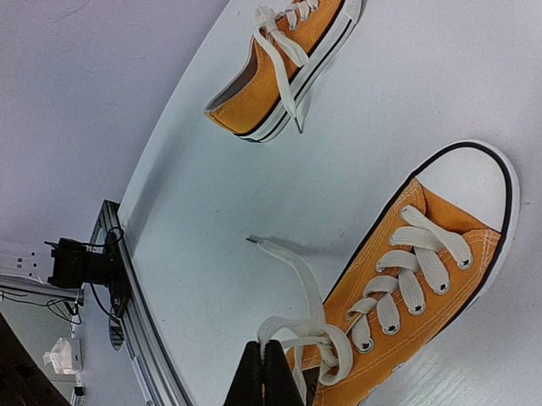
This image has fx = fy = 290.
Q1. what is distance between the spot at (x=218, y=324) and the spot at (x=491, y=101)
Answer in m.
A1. 0.333

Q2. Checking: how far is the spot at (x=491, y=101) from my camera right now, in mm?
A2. 160

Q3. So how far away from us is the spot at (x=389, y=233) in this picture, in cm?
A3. 16.4

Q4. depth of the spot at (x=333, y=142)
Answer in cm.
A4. 25.7

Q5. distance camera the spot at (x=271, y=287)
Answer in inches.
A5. 10.4

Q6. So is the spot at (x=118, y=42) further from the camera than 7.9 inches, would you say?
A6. Yes

